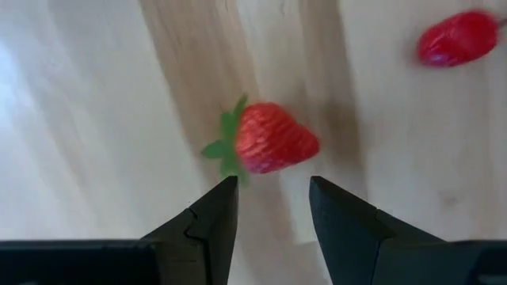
how far do the fingers have to go forward to get to the green leaf cap at (227,146) -> 2.8 centimeters.
how much left or right till im lined up with the green leaf cap at (227,146) -> Left 2.5 centimeters.
